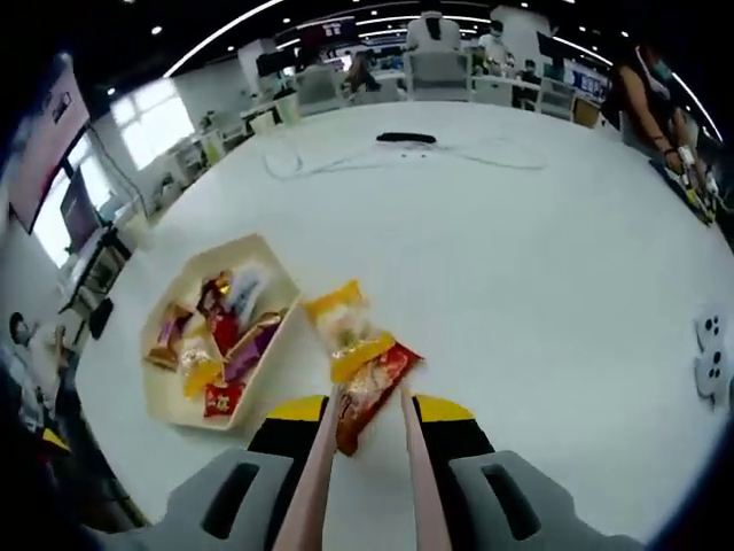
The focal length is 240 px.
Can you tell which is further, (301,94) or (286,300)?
(301,94)

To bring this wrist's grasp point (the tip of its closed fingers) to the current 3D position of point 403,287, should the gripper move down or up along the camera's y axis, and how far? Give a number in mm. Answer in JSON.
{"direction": "up", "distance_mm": 54}

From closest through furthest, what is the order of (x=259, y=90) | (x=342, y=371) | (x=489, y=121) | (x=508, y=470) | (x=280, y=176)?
(x=508, y=470) → (x=342, y=371) → (x=280, y=176) → (x=489, y=121) → (x=259, y=90)

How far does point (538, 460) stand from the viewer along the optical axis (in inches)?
3.88

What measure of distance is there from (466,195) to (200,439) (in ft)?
1.257

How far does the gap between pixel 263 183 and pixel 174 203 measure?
416 mm

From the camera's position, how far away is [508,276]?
0.625 feet

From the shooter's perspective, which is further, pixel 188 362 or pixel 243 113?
pixel 243 113

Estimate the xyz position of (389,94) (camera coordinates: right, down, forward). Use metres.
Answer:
(0.187, -1.893, 1.867)

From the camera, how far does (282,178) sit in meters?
0.398

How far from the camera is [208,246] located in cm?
31.1

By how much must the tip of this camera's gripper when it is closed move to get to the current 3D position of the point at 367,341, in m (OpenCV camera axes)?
(-0.013, -0.019, 0.029)

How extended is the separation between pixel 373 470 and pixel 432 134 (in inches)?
21.27

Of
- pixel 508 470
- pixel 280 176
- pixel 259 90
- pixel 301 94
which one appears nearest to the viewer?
pixel 508 470

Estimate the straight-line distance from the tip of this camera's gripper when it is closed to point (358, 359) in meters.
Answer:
0.034

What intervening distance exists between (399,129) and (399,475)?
59.7cm

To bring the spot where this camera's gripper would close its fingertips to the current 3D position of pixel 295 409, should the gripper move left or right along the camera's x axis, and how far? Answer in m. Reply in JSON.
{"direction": "left", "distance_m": 0.041}

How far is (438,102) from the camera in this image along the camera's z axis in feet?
2.161

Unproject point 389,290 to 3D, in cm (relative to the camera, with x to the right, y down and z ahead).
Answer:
(1.6, 0.5, 20.3)

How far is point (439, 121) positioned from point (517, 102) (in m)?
2.409

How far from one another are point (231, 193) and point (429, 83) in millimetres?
1523

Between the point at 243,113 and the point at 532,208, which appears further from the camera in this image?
the point at 243,113

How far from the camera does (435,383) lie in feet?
0.492

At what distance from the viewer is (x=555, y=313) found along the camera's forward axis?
159 millimetres

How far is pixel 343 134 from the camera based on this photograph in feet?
1.664

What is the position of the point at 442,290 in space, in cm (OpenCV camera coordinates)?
(5.9, 0.4, 19.4)

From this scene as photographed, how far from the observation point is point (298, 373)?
170 mm
